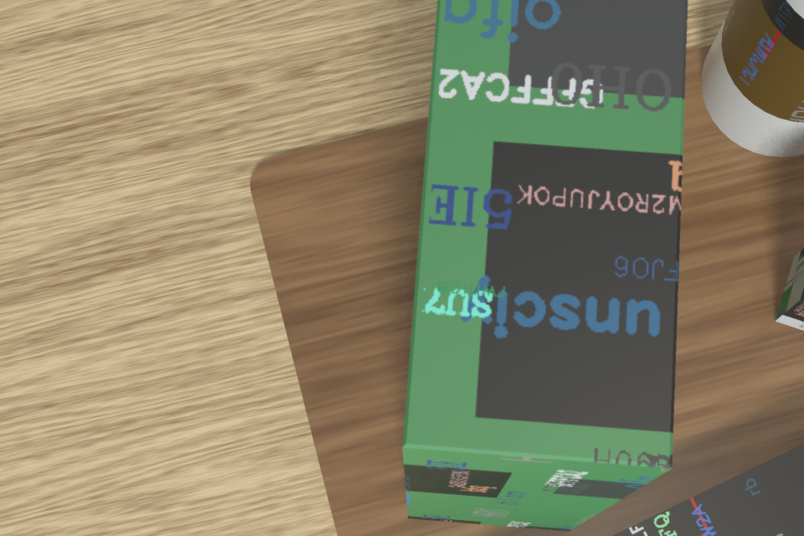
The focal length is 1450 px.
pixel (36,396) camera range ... 55.0 centimetres
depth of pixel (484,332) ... 32.6 centimetres
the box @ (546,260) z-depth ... 33.0 centimetres
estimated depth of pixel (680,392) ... 54.7 centimetres
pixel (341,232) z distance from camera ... 56.3 centimetres
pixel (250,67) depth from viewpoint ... 58.1 centimetres
